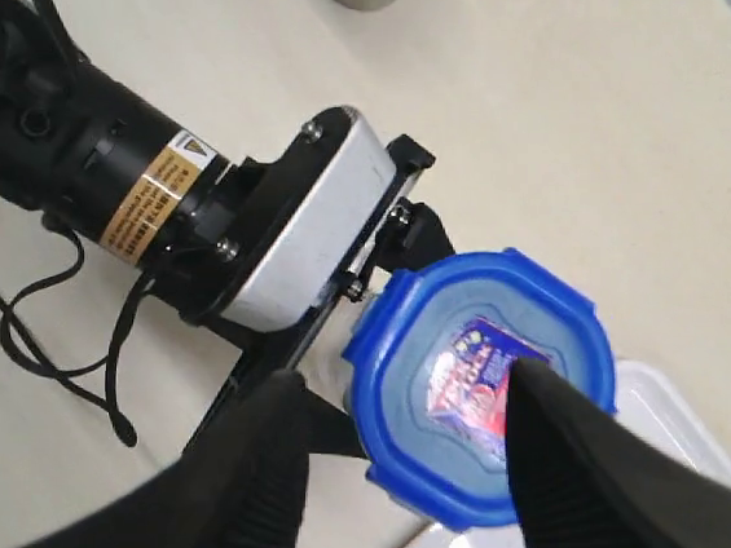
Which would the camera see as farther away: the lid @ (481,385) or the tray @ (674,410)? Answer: The tray is further away.
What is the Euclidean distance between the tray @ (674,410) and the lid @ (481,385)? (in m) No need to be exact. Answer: Somewhere around 0.28 metres.
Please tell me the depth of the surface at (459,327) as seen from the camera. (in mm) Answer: It's roughly 208 millimetres from the lens.
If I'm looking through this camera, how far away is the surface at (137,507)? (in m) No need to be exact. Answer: The depth is 0.07 metres.
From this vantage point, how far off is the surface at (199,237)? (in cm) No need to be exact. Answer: 21 centimetres or so.
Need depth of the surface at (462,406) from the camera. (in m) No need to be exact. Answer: I'd estimate 0.20 metres.
